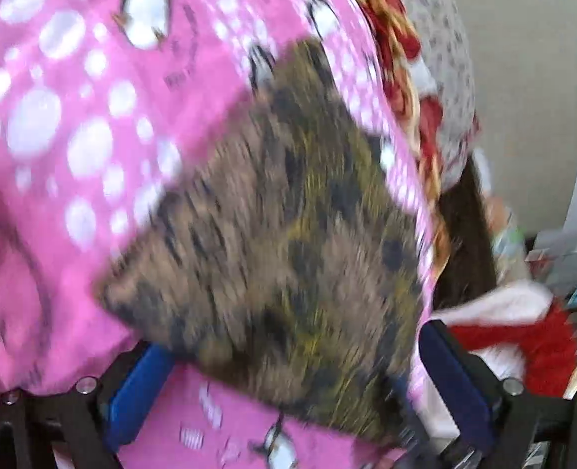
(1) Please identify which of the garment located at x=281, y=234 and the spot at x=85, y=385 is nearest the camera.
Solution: The spot at x=85, y=385
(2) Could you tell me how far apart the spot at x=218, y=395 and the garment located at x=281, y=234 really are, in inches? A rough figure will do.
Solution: ~4 inches
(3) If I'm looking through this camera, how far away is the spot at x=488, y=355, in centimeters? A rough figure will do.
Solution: ~69 centimeters
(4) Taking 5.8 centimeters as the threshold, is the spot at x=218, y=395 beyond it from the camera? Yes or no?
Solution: Yes
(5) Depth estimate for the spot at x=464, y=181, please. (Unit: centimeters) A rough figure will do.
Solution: ~141 centimeters
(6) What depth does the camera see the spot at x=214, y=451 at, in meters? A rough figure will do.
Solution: ~0.11 meters
